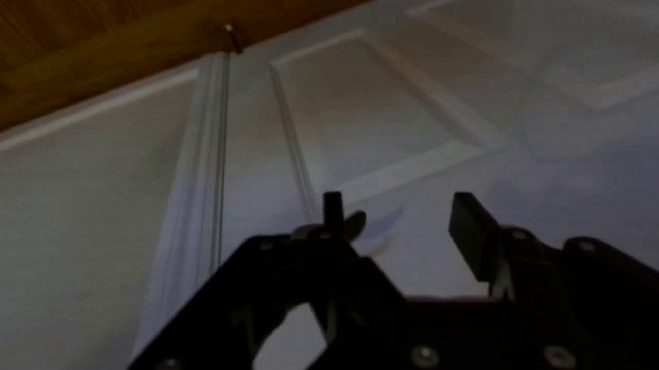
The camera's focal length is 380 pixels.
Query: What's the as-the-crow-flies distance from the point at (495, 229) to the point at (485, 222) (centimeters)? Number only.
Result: 0.6
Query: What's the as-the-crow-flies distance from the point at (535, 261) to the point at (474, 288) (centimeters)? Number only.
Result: 15.6
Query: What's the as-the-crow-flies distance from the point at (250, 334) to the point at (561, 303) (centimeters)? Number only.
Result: 7.6
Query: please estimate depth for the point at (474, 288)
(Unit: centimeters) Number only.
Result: 24.8
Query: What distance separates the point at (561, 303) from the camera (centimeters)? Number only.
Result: 8.7
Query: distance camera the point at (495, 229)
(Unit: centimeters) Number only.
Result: 13.2
